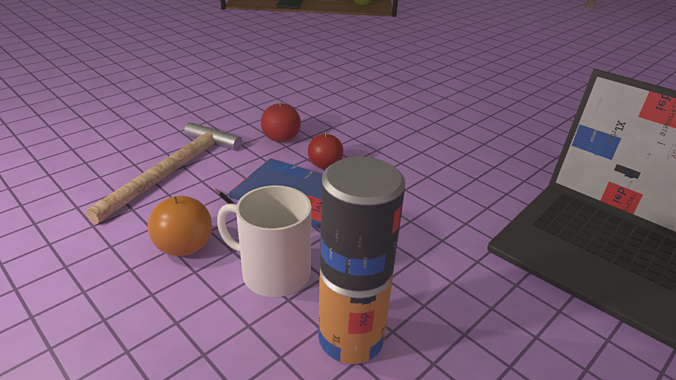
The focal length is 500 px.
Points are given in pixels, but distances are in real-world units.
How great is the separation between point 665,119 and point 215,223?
0.648m

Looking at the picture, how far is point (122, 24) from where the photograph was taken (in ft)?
4.817

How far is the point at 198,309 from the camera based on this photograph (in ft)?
1.930

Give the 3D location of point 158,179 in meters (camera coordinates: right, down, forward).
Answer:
(-0.285, -0.017, 0.789)

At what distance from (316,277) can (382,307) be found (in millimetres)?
160

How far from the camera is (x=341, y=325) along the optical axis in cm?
49.8

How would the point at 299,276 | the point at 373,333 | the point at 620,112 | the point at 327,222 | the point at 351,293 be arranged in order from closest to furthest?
1. the point at 327,222
2. the point at 351,293
3. the point at 373,333
4. the point at 299,276
5. the point at 620,112

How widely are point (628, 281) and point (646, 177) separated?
0.574 ft

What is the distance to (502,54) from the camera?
1.375 meters

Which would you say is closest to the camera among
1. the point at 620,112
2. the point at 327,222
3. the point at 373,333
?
the point at 327,222

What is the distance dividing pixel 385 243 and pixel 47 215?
1.785ft

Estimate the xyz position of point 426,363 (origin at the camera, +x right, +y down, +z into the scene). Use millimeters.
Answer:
(96, 189, 538)

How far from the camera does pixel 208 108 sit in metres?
1.028

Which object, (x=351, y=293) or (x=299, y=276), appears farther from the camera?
(x=299, y=276)

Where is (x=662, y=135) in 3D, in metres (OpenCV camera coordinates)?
(0.453, -0.076, 0.692)

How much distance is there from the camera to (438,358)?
54.4 cm

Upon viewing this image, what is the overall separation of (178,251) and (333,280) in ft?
0.835

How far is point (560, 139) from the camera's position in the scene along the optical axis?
0.975m

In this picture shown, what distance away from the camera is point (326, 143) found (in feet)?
2.691

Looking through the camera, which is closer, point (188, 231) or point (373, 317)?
point (373, 317)

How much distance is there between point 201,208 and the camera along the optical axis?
64.4 cm

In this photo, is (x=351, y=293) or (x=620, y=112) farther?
(x=620, y=112)

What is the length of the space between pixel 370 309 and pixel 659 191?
1.645 feet
